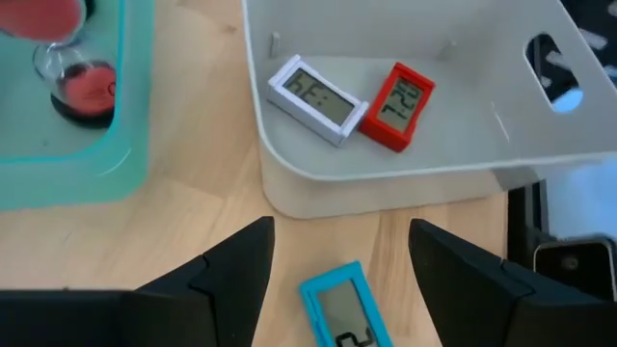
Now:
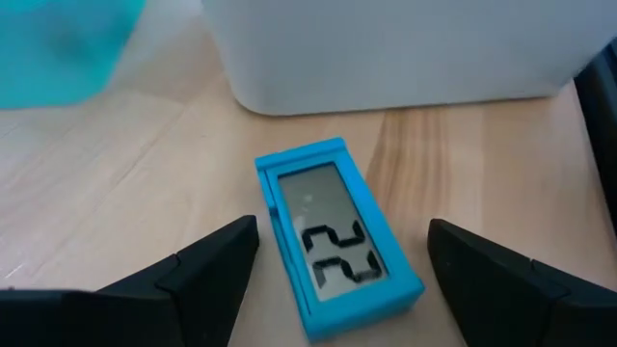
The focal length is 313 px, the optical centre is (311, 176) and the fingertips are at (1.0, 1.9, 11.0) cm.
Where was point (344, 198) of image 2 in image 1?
[359, 309]
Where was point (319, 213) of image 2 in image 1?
[345, 322]
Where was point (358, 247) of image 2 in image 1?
[369, 346]
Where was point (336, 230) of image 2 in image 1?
[356, 336]
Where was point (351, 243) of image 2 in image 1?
[365, 344]
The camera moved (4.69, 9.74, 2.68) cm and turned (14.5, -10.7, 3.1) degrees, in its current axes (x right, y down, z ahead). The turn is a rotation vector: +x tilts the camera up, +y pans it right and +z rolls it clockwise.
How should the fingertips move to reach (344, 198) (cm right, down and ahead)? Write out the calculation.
Match in image 1: (359, 309)
Lens distortion: small
Corrected for the turn = (359, 309) rotated by (-14.5, 10.7, -3.1) degrees = (447, 423)
Parallax in y = 423 - 198 = 225 px
Pixels from centre = 423 - 176 = 247 px
Depth = (focal length · move down - pixels from centre · move ahead) / parallax = (313 · 9.74 - 247 · 2.68) / 225 = (3048.62 - 661.96) / 225 = 2386.66 / 225 = 10.6 cm
Right of the camera = (x - centre x) · depth / focal length = (344 - 311) · 10.6 / 313 = 1.1 cm
Down from the camera = (y - centre y) · depth / focal length = (198 - 176) · 10.6 / 313 = 0.7 cm
From the fingertips = (right, down, depth) - fingertips = (1.1, 0.7, 10.6) - (1.0, 1.9, 11.0) = (0.1, -1.2, -0.4) cm
Between the fingers? maybe
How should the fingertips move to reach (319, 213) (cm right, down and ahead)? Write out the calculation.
Match in image 1: (345, 322)
Lens distortion: small
Corrected for the turn = (345, 322) rotated by (-14.5, 10.7, -3.1) degrees = (431, 440)
Parallax in y = 440 - 213 = 227 px
Pixels from centre = 440 - 176 = 264 px
Depth = (focal length · move down - pixels from centre · move ahead) / parallax = (313 · 9.74 - 264 · 2.68) / 227 = (3048.62 - 707.52) / 227 = 2341.1 / 227 = 10.3 cm
Right of the camera = (x - centre x) · depth / focal length = (319 - 311) · 10.3 / 313 = 0.3 cm
Down from the camera = (y - centre y) · depth / focal length = (213 - 176) · 10.3 / 313 = 1.2 cm
From the fingertips = (right, down, depth) - fingertips = (0.3, 1.2, 10.3) - (1.0, 1.9, 11.0) = (-0.7, -0.7, -0.7) cm
Between the fingers? yes
